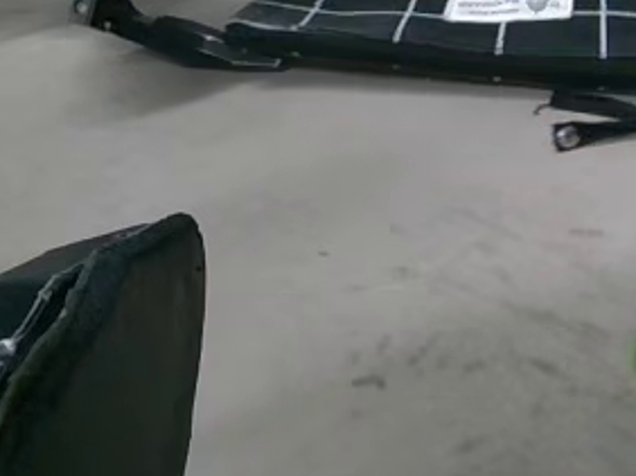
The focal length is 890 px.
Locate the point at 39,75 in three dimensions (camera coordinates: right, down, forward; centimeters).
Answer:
(-11.4, -6.7, 37.7)

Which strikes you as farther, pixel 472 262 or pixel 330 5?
pixel 330 5

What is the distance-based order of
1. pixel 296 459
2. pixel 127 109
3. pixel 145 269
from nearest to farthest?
pixel 145 269, pixel 296 459, pixel 127 109

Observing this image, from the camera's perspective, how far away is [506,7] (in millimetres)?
349

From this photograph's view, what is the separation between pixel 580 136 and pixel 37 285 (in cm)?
25.3

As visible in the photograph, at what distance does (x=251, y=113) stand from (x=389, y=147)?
57mm

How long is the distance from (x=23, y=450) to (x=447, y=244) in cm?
21.0

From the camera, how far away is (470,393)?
22.1cm

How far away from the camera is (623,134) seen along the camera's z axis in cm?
30.2

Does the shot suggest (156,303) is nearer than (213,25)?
Yes

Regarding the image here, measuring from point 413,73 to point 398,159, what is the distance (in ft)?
0.17

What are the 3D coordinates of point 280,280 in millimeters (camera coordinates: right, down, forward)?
(-10, 12, 261)

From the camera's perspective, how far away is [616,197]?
0.902ft

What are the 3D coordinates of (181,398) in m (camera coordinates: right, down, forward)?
(-0.013, 0.016, 0.094)

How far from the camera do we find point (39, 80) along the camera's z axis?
0.37m

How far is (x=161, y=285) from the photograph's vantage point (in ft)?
0.29

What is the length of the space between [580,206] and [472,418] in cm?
9.1

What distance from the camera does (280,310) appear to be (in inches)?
9.91

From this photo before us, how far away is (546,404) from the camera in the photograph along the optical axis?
215 millimetres

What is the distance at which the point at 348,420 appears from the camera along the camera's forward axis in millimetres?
218

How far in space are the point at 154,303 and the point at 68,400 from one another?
0.02 meters

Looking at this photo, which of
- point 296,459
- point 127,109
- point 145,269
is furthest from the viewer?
point 127,109

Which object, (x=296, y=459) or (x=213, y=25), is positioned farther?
(x=213, y=25)
